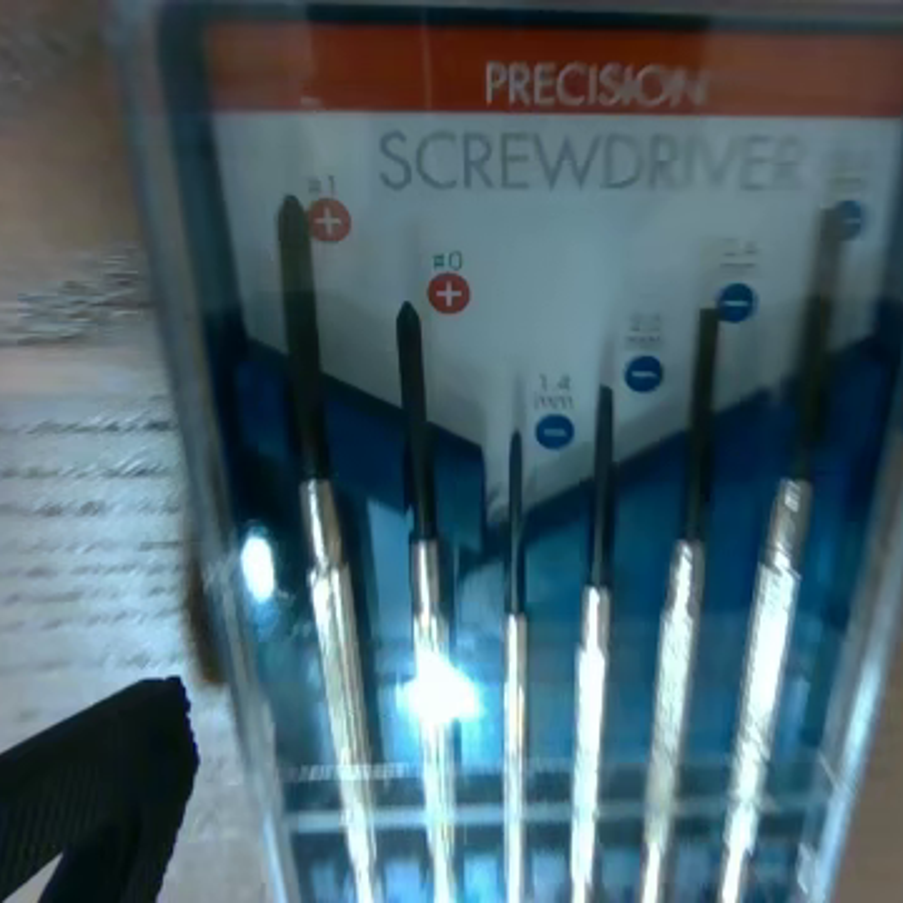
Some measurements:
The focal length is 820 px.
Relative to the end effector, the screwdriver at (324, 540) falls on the left.
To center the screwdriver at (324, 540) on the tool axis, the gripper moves 1.1 inches to the left and 0.9 inches up.
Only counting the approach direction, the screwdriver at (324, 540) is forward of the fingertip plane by 0.3 inches.
